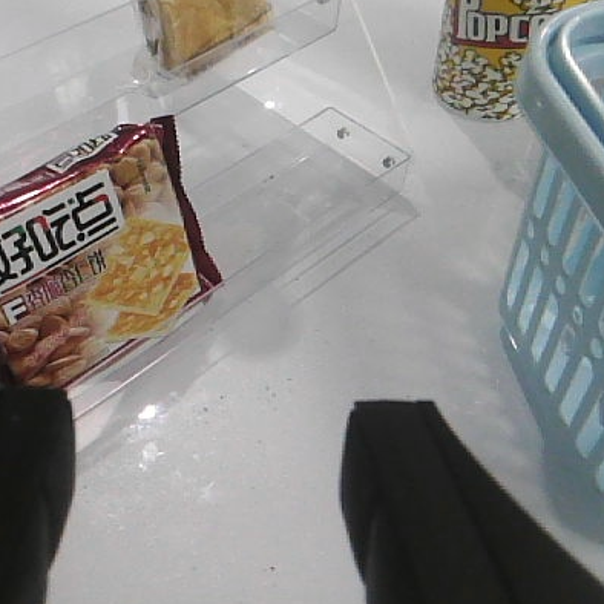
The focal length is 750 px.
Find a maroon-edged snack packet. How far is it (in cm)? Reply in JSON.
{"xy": [72, 265], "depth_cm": 38.1}
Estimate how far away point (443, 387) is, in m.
0.433
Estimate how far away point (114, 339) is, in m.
0.417
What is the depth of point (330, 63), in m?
0.648
